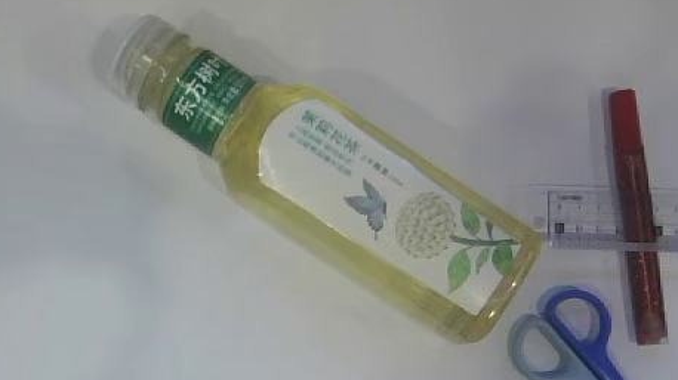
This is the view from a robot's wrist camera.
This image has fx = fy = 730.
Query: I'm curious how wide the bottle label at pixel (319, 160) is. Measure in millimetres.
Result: 41 millimetres.
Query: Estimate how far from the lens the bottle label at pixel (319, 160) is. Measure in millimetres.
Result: 310 millimetres.
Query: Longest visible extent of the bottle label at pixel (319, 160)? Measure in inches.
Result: 4.7 inches.
